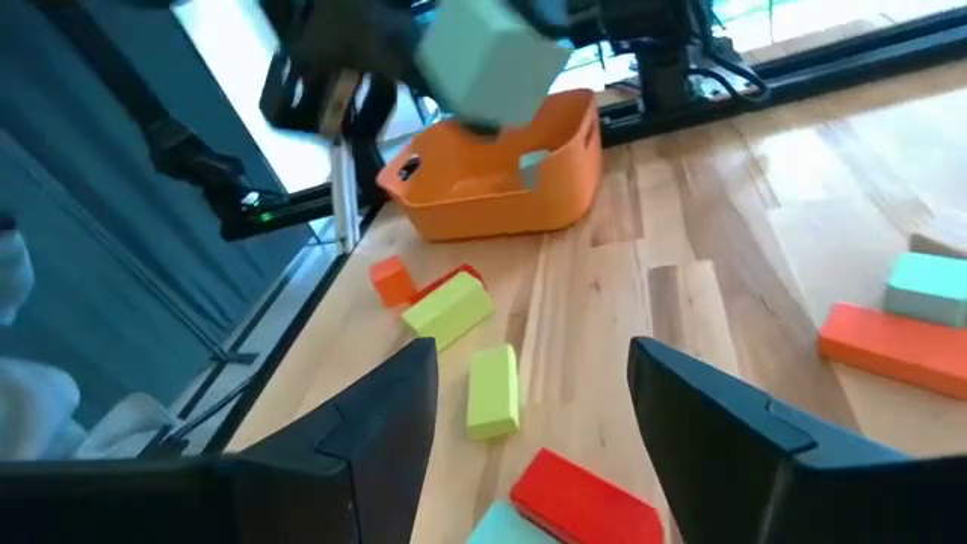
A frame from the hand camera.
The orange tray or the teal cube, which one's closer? teal cube
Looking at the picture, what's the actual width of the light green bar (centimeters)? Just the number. 3.2
